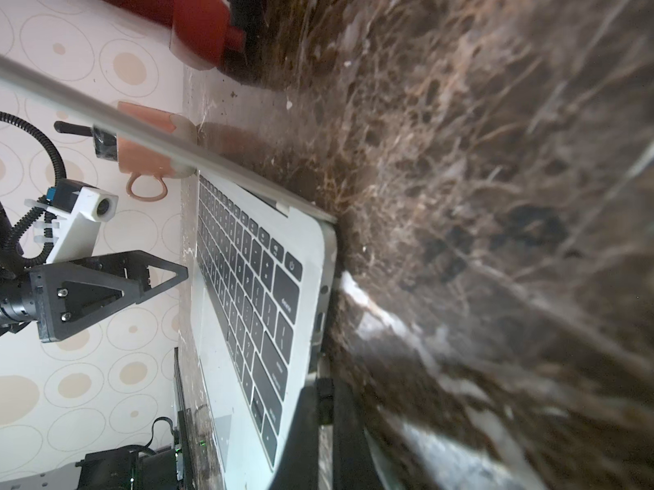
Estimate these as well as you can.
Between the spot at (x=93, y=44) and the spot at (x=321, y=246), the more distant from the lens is the spot at (x=93, y=44).
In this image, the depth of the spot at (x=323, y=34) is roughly 11.2 cm.
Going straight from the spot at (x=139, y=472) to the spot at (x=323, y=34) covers 62.0 cm.
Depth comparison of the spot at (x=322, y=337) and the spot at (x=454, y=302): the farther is the spot at (x=322, y=337).
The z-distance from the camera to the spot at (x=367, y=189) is 9.0 cm.
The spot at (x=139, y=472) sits 44.6 cm from the camera.
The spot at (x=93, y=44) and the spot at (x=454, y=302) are 79.3 cm apart.
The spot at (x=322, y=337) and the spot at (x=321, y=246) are 3.4 cm apart.
